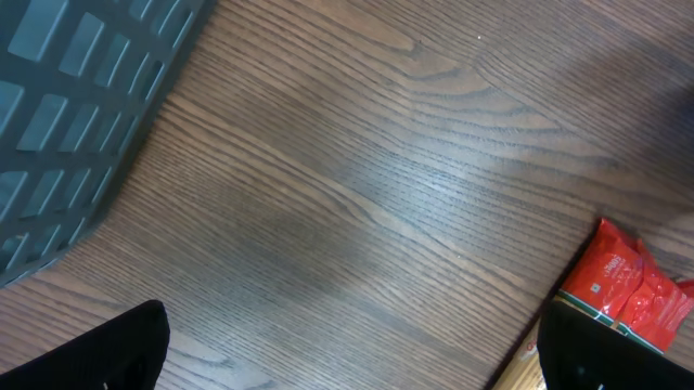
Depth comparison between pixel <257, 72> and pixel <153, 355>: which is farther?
I think pixel <257, 72>.
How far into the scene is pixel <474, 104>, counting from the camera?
It's about 10.7 inches away.
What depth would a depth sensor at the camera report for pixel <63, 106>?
Around 5.9 inches.
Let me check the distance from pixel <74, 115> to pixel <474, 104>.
Just about 9.9 inches.
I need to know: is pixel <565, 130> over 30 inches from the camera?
No
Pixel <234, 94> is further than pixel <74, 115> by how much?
Looks like 4.1 inches.
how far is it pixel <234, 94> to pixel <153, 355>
It comes to 8.5 inches.
